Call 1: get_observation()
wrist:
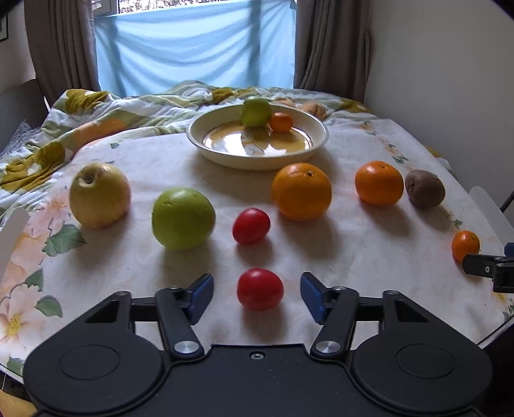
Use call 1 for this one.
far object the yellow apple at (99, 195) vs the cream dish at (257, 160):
The cream dish.
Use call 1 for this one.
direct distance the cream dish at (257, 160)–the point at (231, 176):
4.2 centimeters.
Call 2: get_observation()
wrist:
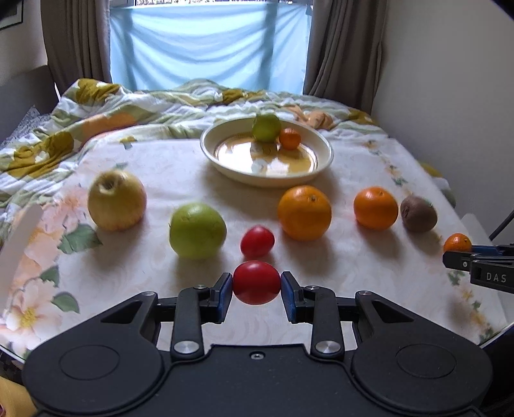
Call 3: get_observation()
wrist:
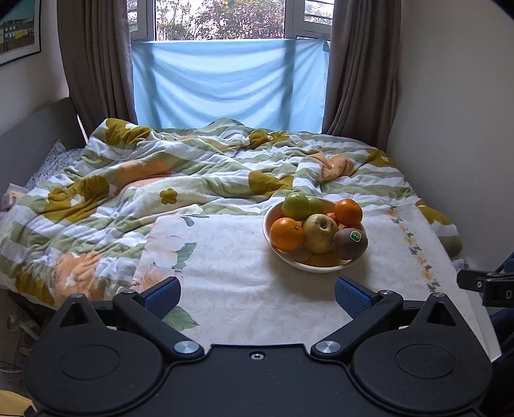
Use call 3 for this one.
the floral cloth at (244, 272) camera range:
39.0 centimeters.
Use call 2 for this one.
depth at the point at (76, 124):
68.7 centimeters.
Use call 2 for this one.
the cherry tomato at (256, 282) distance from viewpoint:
13.0 centimeters.
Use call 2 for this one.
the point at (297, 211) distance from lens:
22.7 centimeters.
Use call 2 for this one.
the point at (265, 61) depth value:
126.8 centimeters.
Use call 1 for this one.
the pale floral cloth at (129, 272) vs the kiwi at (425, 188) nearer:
The pale floral cloth.
